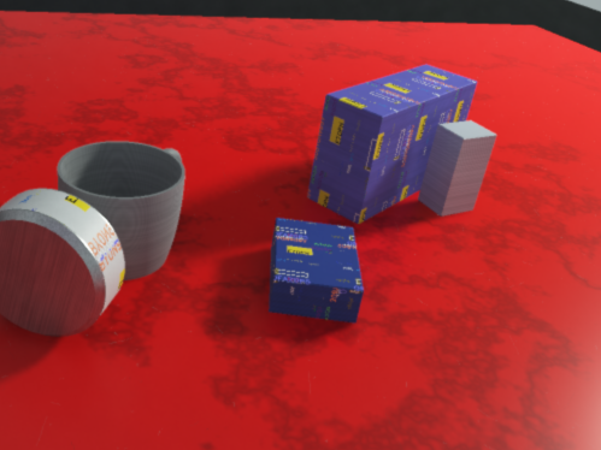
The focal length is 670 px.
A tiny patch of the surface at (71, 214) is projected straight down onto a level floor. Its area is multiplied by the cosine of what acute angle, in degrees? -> Roughly 23°.
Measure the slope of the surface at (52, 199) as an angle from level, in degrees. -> Roughly 2°.
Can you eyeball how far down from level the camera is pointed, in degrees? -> Roughly 30°.
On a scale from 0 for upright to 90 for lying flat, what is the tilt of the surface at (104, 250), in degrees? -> Roughly 30°.
